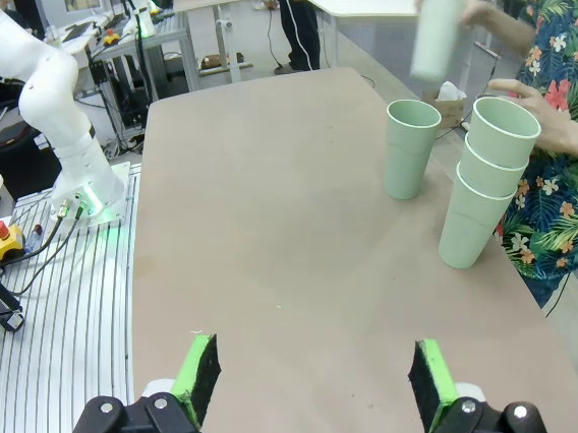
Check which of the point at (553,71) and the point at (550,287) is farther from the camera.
point at (550,287)
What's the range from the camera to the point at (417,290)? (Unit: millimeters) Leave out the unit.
504
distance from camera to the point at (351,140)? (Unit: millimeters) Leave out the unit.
769
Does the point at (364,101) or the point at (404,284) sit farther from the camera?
point at (364,101)
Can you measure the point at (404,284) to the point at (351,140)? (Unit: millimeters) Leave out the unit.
369
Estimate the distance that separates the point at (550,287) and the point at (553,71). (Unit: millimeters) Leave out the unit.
421
